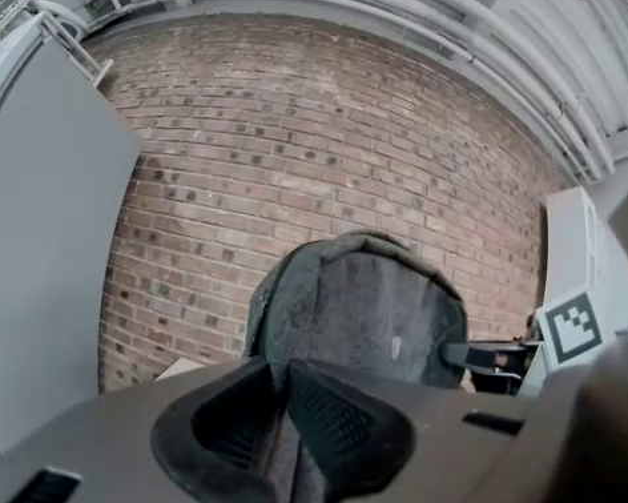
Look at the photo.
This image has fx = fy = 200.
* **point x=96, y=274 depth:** 42.9 cm
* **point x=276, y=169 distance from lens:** 67.2 cm
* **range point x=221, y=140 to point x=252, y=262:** 47.7 cm
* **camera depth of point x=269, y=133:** 67.8 cm
